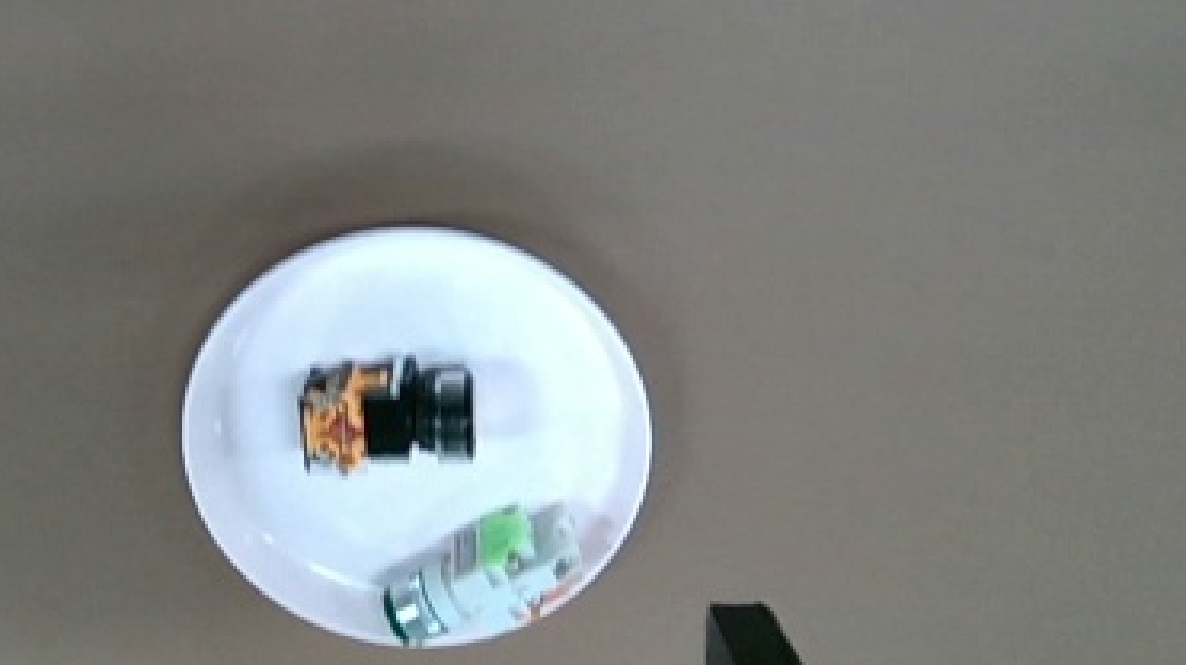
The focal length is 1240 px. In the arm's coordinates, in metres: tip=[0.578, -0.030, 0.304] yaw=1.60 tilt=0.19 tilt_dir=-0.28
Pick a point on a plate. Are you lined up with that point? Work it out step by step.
Plate: pixel (433, 295)
Going straight down, the gripper lands at: (432, 94)
Gap right in the picture ≈ -0.001 m
Gap up in the picture ≈ -0.079 m
Picture right, in the arm's axes = (cos(yaw), sin(yaw)) = (cos(1.60), sin(1.60)) = (-0.029, 1.000)
Picture up, in the arm's axes = (-sin(yaw), cos(yaw)) = (-1.000, -0.029)
Move = gap right · picture right + gap up · picture up = -0.001 · (-0.029, 1.000) + (-0.079) · (-1.000, -0.029) = (0.079, 0.001) m
Target = tip + move = (0.578, -0.030) + (0.079, 0.001) = (0.657, -0.029) m
Length of the move = √(0.079² + 0.001²) = 0.079 m
Lined up (within 0.02 m)? 0.079 ≥ 0.02, so no
